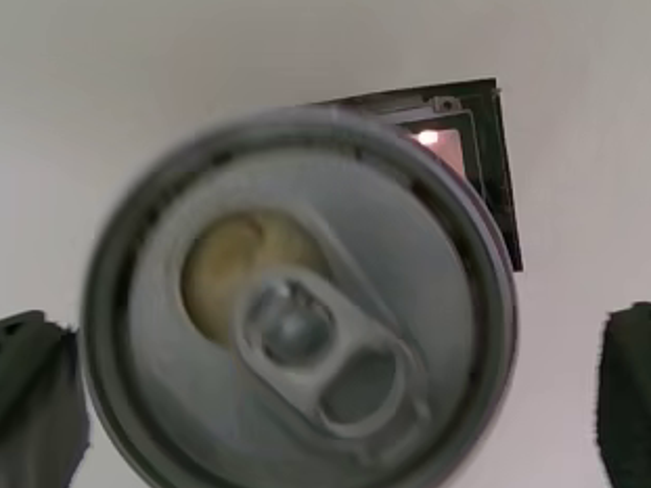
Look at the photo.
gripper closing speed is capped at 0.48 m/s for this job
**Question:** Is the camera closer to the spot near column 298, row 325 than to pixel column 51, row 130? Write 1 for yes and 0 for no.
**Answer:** 1

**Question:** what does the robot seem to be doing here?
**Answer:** it looks like the gripper is being positioned over a drink can, maybe to pick it up.

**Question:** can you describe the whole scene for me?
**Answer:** an opened metal drink can is seen from above, with its pull tab and mouth hole facing the camera. behind it, partly hidden, is a dark flat square-cornered item with a shiny pinkish patch, on a plain pale surface. dark gripper fingers show at the left and right edges.

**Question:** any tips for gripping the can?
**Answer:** grip gently around the sides and keep it upright

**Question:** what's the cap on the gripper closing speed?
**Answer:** 0.48 m/s

